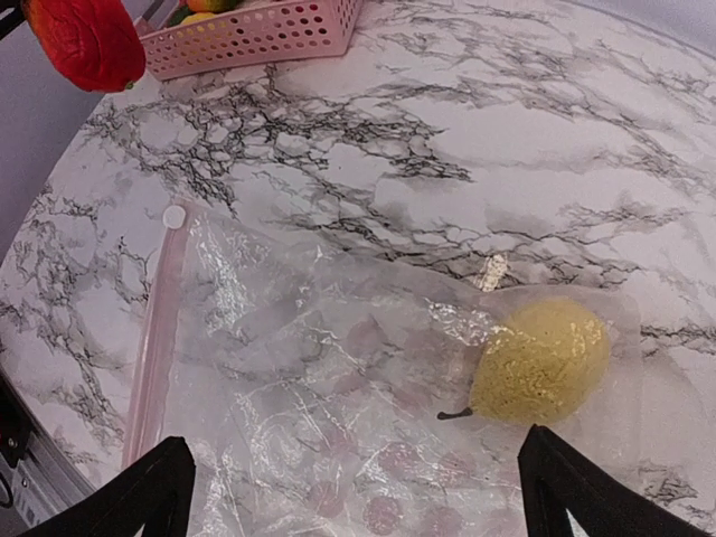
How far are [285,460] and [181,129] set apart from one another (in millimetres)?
355

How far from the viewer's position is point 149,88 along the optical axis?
44.3cm

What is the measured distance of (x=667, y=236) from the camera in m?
0.237

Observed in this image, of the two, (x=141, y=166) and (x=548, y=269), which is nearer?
(x=548, y=269)

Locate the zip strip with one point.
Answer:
(151, 335)

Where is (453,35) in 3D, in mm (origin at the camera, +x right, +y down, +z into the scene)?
(113, -250, 358)

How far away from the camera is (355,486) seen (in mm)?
227

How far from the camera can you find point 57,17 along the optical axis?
0.426 feet

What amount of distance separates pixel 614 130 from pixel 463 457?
303 mm

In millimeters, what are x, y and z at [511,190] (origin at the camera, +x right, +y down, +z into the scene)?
(127, -58, 280)

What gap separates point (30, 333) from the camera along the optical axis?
33.9cm

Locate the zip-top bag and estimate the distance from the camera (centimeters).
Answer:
(291, 369), 26.6 centimeters

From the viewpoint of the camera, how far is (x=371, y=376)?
253 millimetres

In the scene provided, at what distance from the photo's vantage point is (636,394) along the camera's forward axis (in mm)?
206

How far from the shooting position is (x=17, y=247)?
40.2 centimetres

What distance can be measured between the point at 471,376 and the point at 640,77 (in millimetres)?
359

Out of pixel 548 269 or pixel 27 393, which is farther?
pixel 27 393

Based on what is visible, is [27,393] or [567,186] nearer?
[567,186]

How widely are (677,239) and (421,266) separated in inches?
8.62
